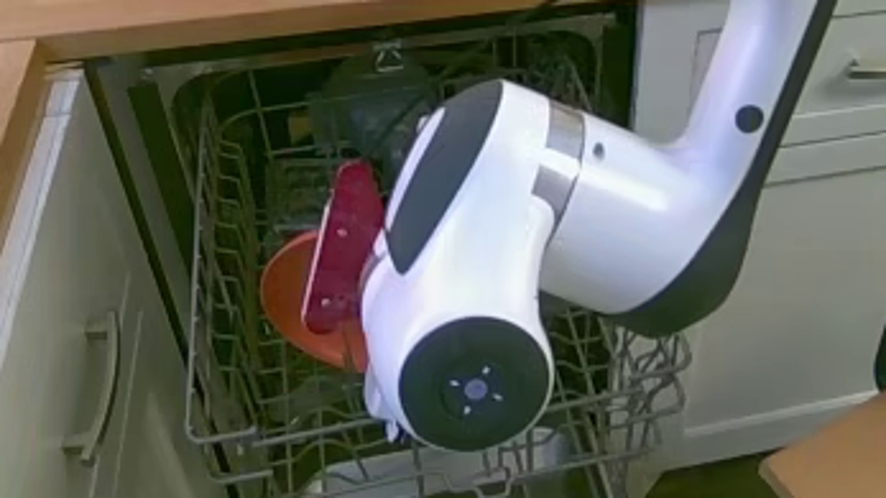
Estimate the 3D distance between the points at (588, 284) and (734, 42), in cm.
14.2
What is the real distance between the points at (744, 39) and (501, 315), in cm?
17.5
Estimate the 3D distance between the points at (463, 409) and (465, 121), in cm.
13.5
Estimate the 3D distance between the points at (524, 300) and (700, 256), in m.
0.099
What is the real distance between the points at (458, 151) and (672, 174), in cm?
11.3
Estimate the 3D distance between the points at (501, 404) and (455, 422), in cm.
2.2
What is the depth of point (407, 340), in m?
0.446
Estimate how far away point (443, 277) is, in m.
0.455
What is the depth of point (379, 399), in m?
0.613
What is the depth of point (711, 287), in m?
0.497
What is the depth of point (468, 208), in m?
0.467
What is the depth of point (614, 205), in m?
0.485
